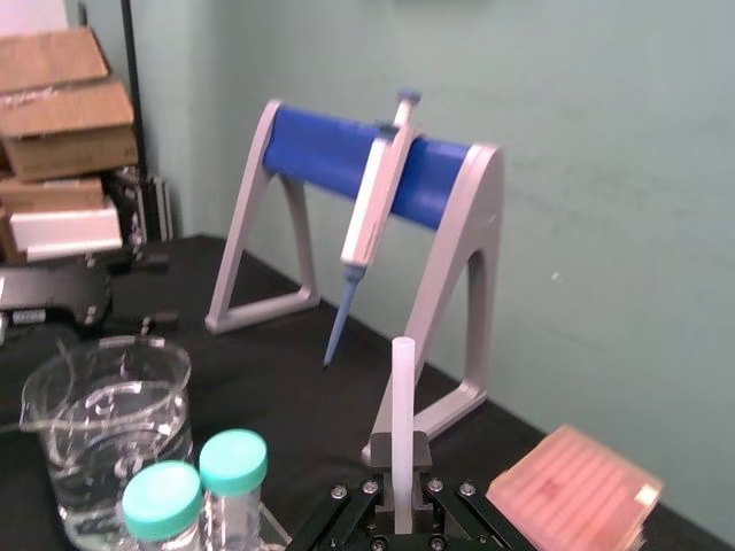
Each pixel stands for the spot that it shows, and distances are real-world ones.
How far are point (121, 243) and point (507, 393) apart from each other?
4.759ft

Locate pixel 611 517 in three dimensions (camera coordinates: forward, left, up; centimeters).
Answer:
(31.1, -16.6, -16.3)

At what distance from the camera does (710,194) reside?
53.8 cm

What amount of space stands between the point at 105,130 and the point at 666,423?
71.25 inches

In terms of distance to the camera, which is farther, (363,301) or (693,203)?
(363,301)

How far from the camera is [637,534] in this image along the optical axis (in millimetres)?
308

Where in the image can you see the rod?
(402, 402)

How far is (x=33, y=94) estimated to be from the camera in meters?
1.436

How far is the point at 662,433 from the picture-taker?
638mm

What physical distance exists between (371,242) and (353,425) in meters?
0.183

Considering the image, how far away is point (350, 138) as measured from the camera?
1.395 ft

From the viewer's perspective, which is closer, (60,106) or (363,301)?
(363,301)

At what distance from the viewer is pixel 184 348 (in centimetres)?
52.5

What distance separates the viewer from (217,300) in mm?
551

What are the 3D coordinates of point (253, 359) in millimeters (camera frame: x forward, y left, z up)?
(520, 137, -89)

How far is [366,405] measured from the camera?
46.8 cm

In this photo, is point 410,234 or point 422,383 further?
point 410,234

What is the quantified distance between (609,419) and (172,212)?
61.27 inches
